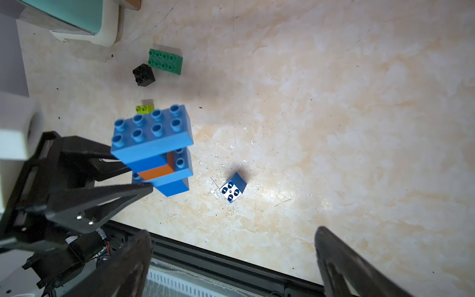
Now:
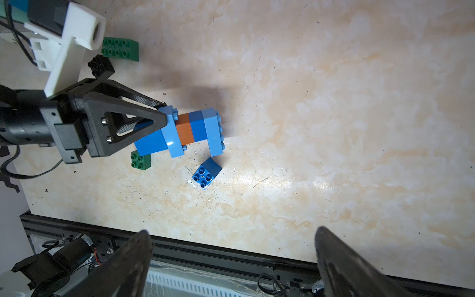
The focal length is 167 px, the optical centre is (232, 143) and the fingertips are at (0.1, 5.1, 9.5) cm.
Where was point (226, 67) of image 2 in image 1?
[264, 93]
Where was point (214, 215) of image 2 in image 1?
[232, 227]
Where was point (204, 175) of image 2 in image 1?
[232, 190]
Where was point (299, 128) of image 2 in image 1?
[327, 158]
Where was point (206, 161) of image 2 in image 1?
[234, 176]
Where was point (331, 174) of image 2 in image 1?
[353, 204]
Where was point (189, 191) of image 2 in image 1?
[211, 200]
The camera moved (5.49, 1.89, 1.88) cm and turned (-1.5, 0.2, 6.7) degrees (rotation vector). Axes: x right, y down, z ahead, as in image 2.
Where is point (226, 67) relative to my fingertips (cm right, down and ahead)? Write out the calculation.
In image 1: (264, 93)
Lens distortion: small
With the camera's turn undone = (264, 93) rotated by (1.5, -0.2, -6.7) degrees = (257, 85)
Shift in x = 257 - 226 = 31 px
Pixels from centre = 257 - 232 = 25 px
Depth = (focal length · move right - pixels from centre · move ahead) / shift = (167 · 5.49 - 25 · 1.88) / 31 = (916.83 - 47) / 31 = 869.83 / 31 = 28.1 cm
Right of the camera ≈ -0.9 cm
Down from the camera ≈ -11.8 cm
Offset = (right, down, depth) - fingertips = (-0.9, -11.8, 28.1) - (0.1, 5.1, 9.5) = (-1.0, -16.9, 18.6) cm
Between the fingers? no
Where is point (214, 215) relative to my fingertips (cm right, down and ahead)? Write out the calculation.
In image 1: (232, 227)
Lens distortion: small
With the camera's turn undone = (232, 227) rotated by (1.5, -0.2, -6.7) degrees = (241, 221)
Shift in x = 241 - 214 = 27 px
Pixels from centre = 241 - 232 = 9 px
Depth = (focal length · move right - pixels from centre · move ahead) / shift = (167 · 5.49 - 9 · 1.88) / 27 = (916.83 - 16.92) / 27 = 899.91 / 27 = 33.3 cm
Right of the camera ≈ -3.6 cm
Down from the camera ≈ 13.5 cm
Offset = (right, down, depth) - fingertips = (-3.6, 13.5, 33.3) - (0.1, 5.1, 9.5) = (-3.7, 8.4, 23.8) cm
Between the fingers? no
